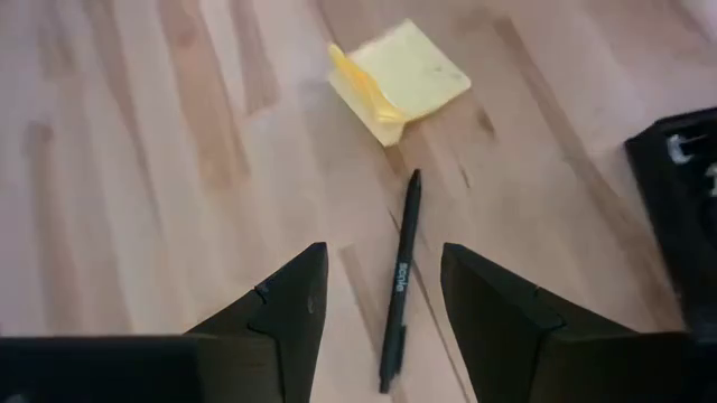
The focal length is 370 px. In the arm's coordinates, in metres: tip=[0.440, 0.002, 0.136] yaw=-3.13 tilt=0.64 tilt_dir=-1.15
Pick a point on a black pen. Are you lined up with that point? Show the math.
Black pen: pixel (399, 279)
Spot straight below the gripper: (433, 270)
Error right in the image ≈ -0.021 m
Error up in the image ≈ -0.006 m
Image right, in the arm's axes = (cos(yaw), sin(yaw)) = (cos(-3.13), sin(-3.13)) = (-1.000, -0.012)
Image up, in the arm's axes = (-sin(yaw), cos(yaw)) = (0.012, -1.000)
Move = error right × image right + error up × image up = -0.021 × (-1.000, -0.012) + (-0.006) × (0.012, -1.000) = (0.021, 0.006) m
Goal = tip + move = (0.440, 0.002) + (0.021, 0.006) = (0.461, 0.008) m
Distance to move = √(0.021² + 0.006²) = 0.022 m
Lined up (within 0.02 m)? 0.022 ≥ 0.02, so no
